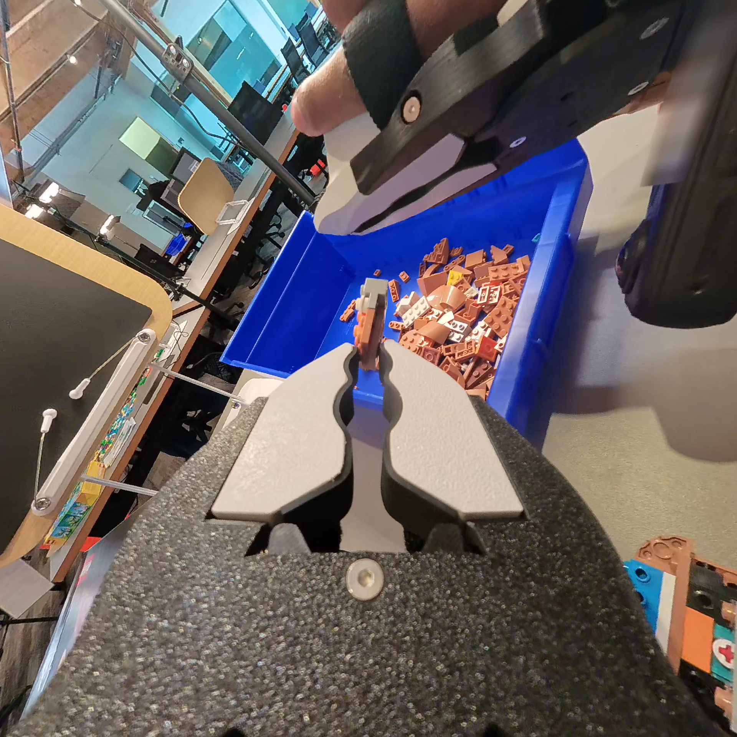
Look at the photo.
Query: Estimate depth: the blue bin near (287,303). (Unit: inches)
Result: It's roughly 14.9in from the lens.
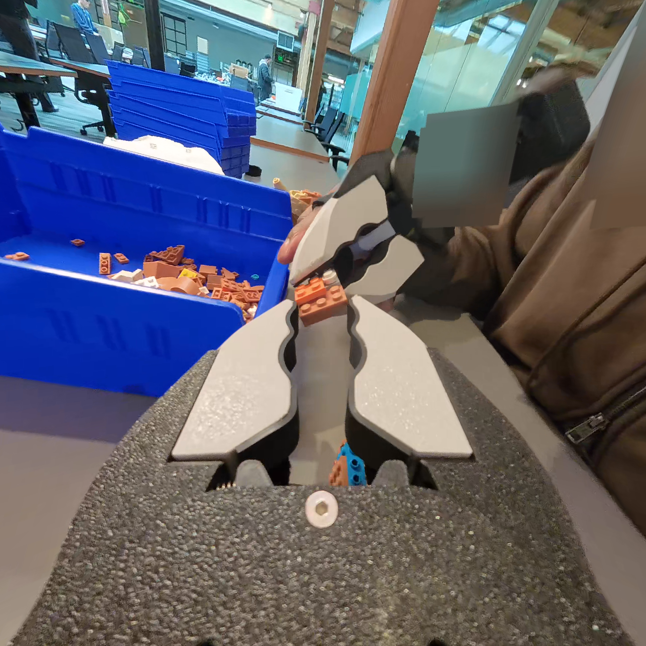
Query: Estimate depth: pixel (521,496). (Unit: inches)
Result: It's roughly 2.2in from the lens.
